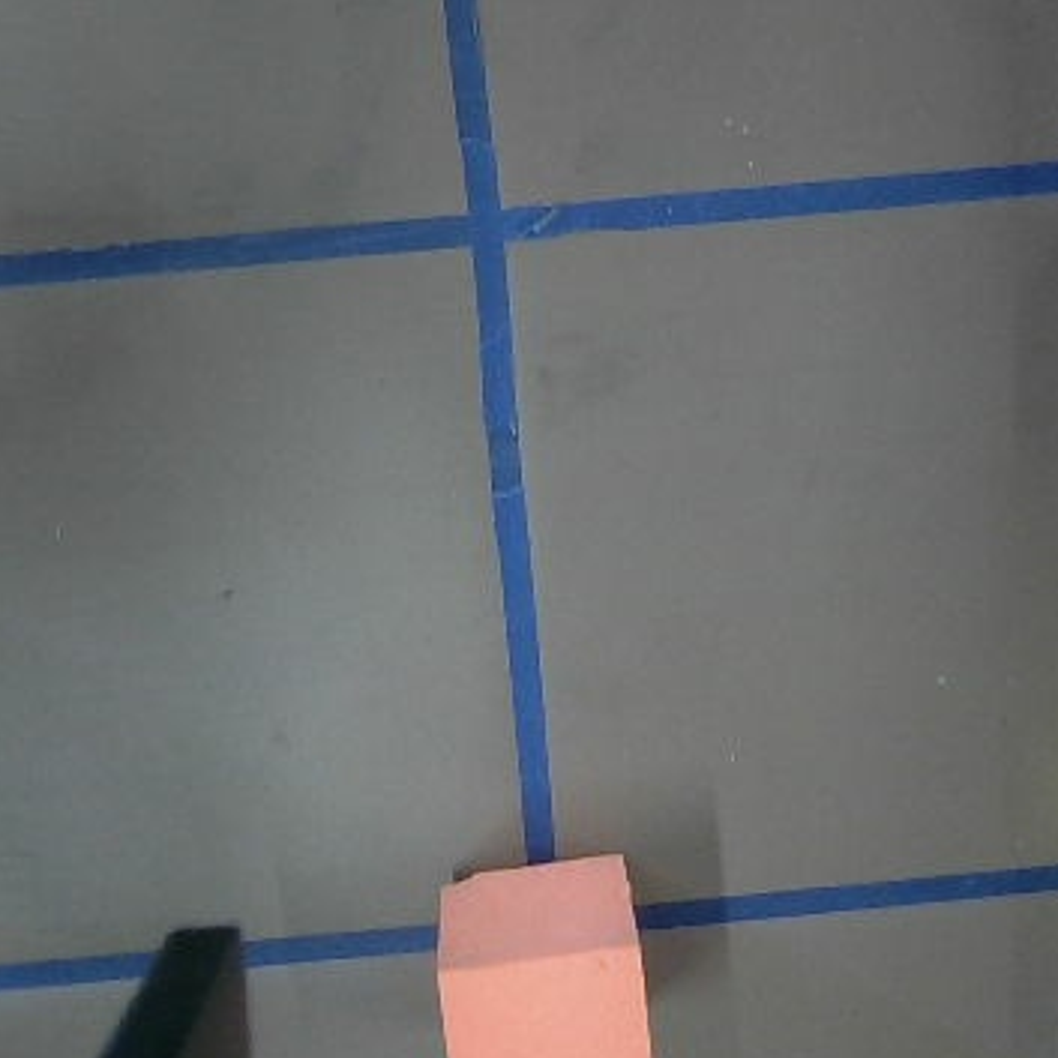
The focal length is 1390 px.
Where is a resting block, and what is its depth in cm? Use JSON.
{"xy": [540, 966], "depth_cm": 41.3}
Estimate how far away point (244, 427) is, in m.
0.437
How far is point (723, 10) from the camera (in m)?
0.415
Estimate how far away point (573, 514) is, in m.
0.447
